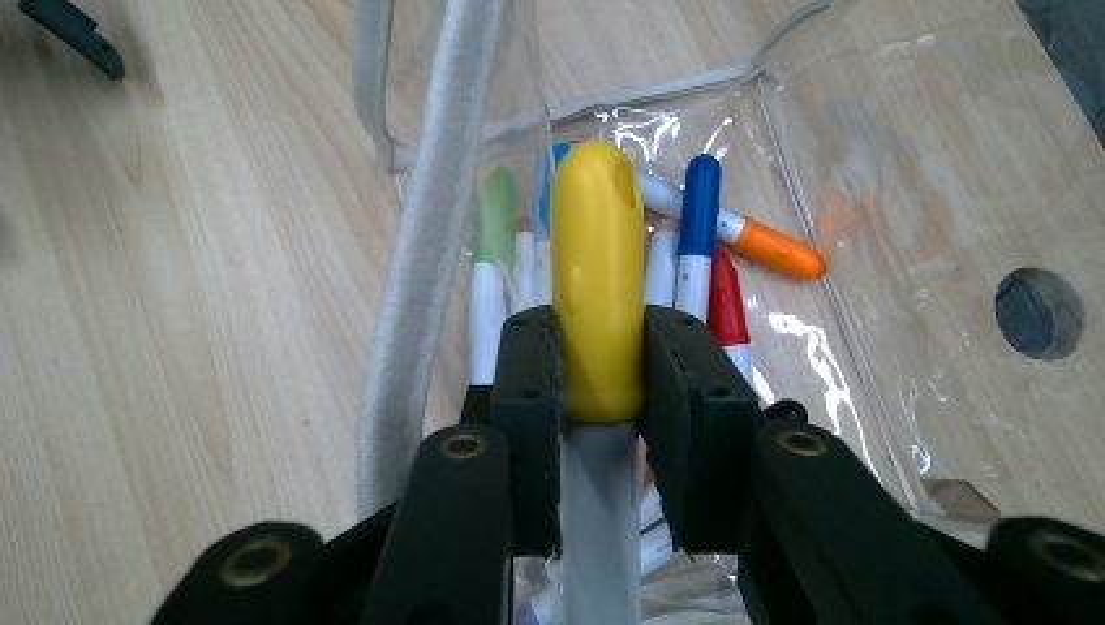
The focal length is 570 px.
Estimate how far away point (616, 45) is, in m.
0.295
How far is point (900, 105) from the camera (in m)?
0.303
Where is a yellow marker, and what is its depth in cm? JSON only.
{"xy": [595, 196], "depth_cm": 9.7}
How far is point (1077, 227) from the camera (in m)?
0.300
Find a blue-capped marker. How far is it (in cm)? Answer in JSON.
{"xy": [704, 170], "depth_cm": 25.2}
